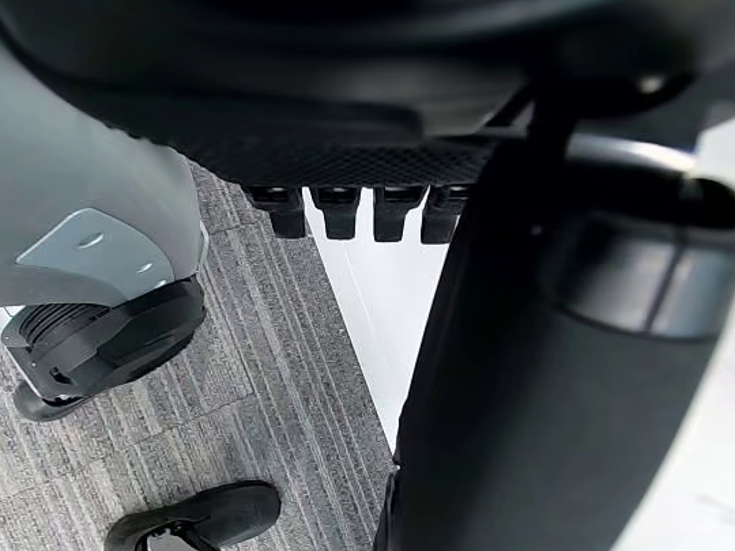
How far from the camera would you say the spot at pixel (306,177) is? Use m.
0.082 metres
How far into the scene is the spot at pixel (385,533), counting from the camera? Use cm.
6.4 centimetres
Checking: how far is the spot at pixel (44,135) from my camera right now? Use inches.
3.1 inches
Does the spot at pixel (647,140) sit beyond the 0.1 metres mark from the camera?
Nope
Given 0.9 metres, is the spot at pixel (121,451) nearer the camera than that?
Yep
